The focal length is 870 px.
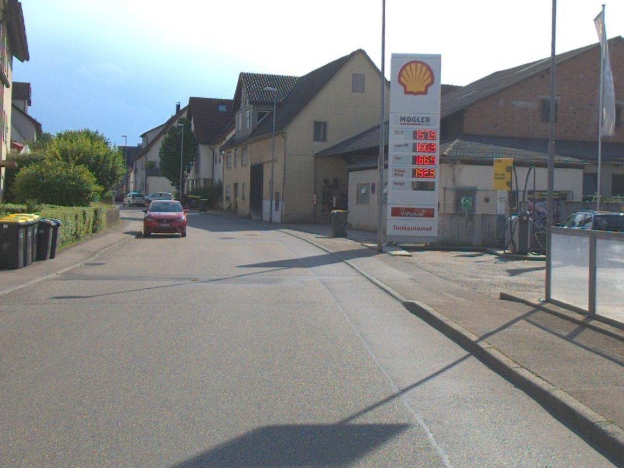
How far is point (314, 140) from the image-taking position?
5650 cm

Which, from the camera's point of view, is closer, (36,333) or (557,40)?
(36,333)

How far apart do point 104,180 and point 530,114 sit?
22.9 m

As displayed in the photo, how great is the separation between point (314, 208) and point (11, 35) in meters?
24.9

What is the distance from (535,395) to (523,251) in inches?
770

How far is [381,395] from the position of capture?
697 centimetres

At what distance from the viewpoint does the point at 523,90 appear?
4620 centimetres

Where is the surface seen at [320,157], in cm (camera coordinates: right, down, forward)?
(55, -472, 5635)

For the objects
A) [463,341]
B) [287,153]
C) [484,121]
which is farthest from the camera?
[287,153]

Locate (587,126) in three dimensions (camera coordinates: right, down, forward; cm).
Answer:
(1497, -560, 4730)

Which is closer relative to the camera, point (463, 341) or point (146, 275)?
point (463, 341)

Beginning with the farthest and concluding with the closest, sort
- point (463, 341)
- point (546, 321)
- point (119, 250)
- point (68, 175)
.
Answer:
point (68, 175) → point (119, 250) → point (546, 321) → point (463, 341)

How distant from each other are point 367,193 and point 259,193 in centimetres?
1945

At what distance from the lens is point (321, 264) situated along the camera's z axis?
71.4 ft

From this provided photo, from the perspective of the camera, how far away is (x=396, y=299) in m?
14.0

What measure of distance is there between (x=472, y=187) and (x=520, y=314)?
25.3m

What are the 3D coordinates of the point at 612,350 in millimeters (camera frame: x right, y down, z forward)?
(2880, 1057, 8408)

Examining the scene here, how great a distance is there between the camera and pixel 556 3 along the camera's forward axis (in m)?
12.1

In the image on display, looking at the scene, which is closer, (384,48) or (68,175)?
(384,48)

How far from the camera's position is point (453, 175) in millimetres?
35660

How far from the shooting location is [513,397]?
695 centimetres

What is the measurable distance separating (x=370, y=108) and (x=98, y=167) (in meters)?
25.3

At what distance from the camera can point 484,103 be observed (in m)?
45.5
